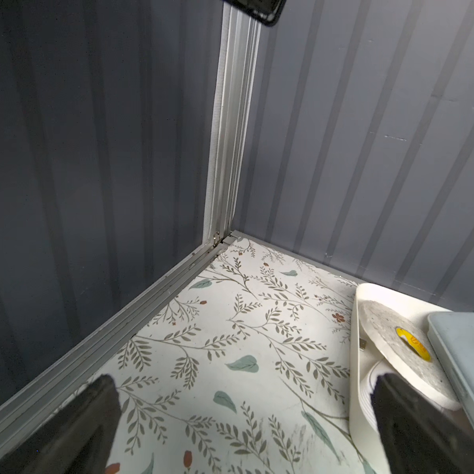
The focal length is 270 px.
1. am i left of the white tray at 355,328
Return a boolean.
True
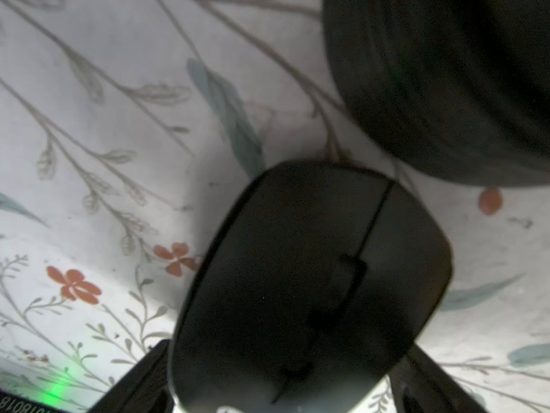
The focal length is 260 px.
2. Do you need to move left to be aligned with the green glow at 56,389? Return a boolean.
True
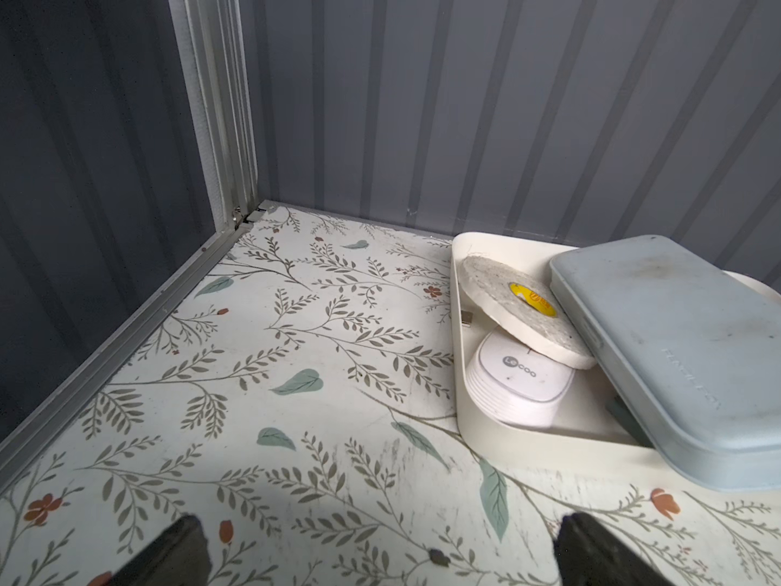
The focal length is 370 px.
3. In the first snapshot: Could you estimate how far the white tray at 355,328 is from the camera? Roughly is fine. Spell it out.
Two hundred seventy-five millimetres
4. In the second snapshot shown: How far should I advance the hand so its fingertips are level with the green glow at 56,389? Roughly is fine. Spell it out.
Twenty-two millimetres
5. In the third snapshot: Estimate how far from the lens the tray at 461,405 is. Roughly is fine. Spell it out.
Two hundred four millimetres
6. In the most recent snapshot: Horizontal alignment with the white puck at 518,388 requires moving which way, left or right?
Right
